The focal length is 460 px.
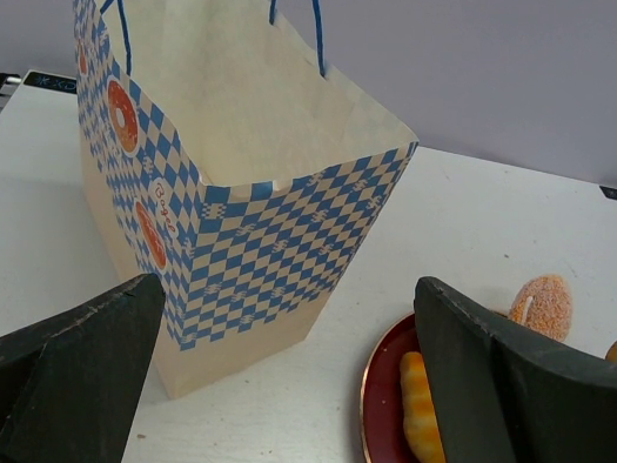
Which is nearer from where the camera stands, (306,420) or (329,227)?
(329,227)

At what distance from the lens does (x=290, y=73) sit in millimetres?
368

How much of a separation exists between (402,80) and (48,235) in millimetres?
518

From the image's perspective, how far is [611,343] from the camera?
0.611 metres

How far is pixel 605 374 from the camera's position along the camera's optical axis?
0.070 metres

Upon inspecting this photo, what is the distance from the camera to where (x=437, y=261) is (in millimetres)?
623

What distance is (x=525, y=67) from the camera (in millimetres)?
679

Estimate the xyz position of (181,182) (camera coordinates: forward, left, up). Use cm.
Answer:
(24.6, 6.8, 2.6)

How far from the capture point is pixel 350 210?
1.032 ft

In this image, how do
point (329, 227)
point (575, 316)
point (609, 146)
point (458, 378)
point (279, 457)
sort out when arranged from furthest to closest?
point (609, 146), point (575, 316), point (279, 457), point (329, 227), point (458, 378)

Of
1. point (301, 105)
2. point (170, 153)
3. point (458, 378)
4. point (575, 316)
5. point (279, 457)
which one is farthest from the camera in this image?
point (575, 316)

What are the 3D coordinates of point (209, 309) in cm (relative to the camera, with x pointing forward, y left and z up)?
(32.0, 6.9, -5.4)

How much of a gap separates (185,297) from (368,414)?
0.834 feet

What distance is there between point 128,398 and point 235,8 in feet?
1.204

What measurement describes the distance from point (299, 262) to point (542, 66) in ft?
1.833

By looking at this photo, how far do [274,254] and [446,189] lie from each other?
1.607 feet

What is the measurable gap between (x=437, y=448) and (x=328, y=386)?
11.8cm

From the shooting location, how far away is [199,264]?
0.881ft

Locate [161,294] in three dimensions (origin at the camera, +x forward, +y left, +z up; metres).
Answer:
(0.151, 0.048, -0.021)

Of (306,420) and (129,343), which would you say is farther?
(306,420)

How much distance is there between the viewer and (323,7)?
22.93 inches

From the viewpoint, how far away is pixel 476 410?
0.318ft

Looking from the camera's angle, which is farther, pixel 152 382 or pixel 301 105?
pixel 152 382
